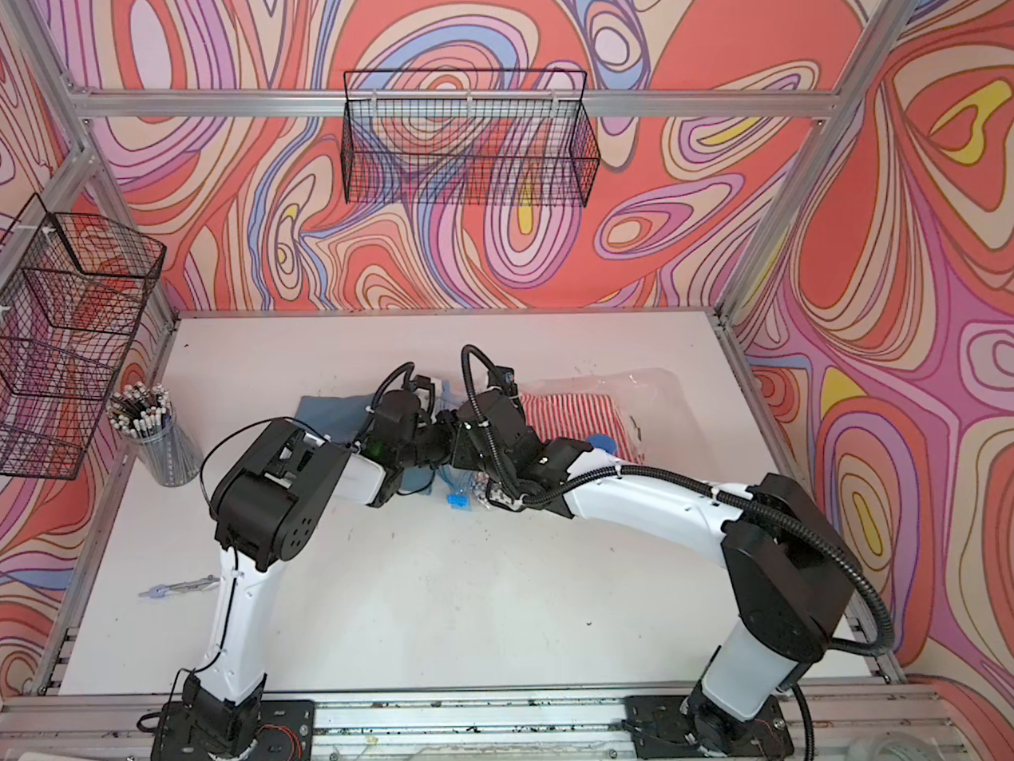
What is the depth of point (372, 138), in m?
0.985
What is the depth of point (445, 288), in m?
1.226
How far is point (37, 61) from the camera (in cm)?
83.8
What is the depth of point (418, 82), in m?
0.916
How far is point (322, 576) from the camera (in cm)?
88.5
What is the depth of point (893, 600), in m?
0.841
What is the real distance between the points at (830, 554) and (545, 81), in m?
0.773
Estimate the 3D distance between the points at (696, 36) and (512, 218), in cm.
39.6
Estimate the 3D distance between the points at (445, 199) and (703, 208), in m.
0.478
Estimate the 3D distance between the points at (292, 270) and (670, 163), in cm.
73.3
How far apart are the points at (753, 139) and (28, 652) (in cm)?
136.9
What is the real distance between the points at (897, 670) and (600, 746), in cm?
47.0
